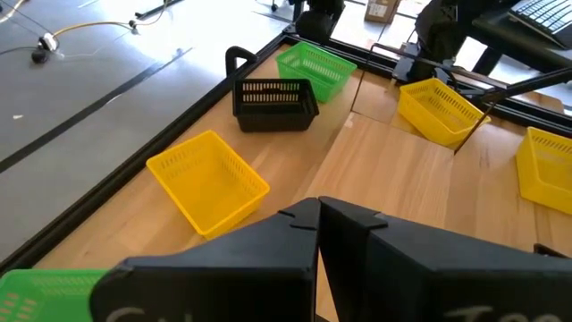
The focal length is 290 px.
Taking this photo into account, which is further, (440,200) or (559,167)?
(559,167)

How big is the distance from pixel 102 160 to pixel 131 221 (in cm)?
128.3

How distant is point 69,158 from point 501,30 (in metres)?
1.98

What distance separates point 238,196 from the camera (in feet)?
1.49

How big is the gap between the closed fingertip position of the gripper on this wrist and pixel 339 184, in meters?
0.34

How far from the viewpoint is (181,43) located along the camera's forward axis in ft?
7.49

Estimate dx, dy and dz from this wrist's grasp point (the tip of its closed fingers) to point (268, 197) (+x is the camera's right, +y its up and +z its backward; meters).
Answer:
(-0.041, -0.035, -0.349)

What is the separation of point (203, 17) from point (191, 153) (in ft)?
8.46

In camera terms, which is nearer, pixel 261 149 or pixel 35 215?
pixel 261 149

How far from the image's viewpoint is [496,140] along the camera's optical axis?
0.59m

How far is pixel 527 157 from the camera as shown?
1.762 ft

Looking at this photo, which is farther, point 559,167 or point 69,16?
point 69,16

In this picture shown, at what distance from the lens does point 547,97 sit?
76.3 cm

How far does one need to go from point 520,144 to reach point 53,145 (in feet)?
6.35

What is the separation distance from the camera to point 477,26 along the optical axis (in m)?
1.10

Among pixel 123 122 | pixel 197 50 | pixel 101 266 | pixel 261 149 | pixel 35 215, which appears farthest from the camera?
pixel 197 50

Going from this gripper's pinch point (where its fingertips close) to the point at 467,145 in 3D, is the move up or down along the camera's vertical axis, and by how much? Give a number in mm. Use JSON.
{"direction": "up", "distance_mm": 55}

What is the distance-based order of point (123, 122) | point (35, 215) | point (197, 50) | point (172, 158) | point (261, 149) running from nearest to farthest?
point (172, 158), point (261, 149), point (35, 215), point (123, 122), point (197, 50)

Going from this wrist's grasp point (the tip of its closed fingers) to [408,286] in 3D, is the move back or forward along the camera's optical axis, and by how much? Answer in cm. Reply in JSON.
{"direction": "back", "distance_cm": 6.8}

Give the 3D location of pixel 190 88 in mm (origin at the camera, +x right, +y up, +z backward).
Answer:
(-651, 503, -1932)

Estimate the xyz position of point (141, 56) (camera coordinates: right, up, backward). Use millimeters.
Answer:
(-1075, 781, -2108)

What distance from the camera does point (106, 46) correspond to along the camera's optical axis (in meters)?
2.16

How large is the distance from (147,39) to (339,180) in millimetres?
2386

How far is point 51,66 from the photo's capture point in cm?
193.4

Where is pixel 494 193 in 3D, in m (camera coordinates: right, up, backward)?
(0.362, -0.053, -0.501)

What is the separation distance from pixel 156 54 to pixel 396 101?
2036 millimetres

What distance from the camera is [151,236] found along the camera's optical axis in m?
0.40
